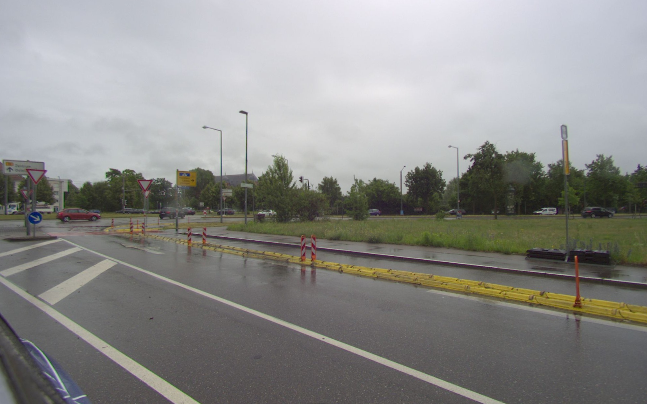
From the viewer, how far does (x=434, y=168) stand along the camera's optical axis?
6821cm

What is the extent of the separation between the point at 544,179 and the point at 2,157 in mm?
78451

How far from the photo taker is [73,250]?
12.7 metres

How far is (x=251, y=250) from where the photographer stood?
13070 millimetres

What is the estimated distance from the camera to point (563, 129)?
8586mm

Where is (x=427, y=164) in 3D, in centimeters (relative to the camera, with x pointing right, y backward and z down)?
(2277, -7022, -731)

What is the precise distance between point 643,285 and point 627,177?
84081 millimetres

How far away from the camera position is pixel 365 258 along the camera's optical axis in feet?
36.2

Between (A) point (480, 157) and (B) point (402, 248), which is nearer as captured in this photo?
(B) point (402, 248)

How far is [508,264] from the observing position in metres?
10.2

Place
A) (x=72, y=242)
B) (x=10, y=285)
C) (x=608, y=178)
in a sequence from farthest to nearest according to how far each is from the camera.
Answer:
(x=608, y=178) > (x=10, y=285) > (x=72, y=242)

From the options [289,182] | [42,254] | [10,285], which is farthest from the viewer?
[289,182]

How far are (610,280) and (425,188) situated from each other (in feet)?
209

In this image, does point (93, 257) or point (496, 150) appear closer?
point (93, 257)

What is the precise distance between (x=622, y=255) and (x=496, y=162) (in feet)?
125

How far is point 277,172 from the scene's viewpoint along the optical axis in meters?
30.9

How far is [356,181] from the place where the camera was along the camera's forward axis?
75.0m

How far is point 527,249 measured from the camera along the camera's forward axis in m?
10.3

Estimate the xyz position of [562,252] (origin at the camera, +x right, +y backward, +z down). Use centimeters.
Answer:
(633, -871, 131)

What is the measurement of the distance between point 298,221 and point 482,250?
21418 millimetres

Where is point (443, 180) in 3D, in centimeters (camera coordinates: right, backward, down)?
(2660, -7127, -409)

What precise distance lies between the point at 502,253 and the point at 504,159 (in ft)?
132

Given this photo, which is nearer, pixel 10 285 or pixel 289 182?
pixel 10 285
